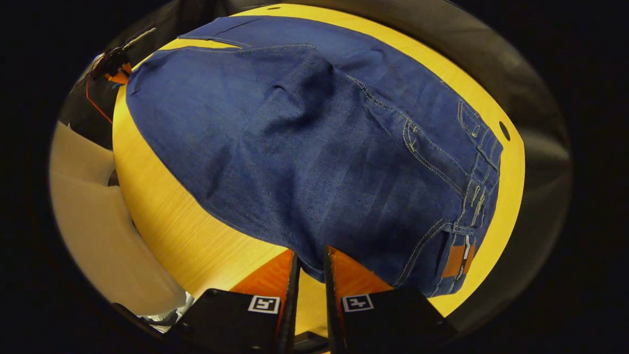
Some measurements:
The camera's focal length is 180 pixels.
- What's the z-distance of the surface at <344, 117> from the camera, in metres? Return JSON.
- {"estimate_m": 0.168}
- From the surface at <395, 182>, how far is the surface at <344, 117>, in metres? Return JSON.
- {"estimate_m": 0.091}
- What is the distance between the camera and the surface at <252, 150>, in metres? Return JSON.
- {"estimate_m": 0.159}
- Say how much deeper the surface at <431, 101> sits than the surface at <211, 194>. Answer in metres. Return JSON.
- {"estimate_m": 0.028}
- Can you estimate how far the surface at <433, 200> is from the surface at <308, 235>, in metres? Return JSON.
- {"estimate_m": 0.141}
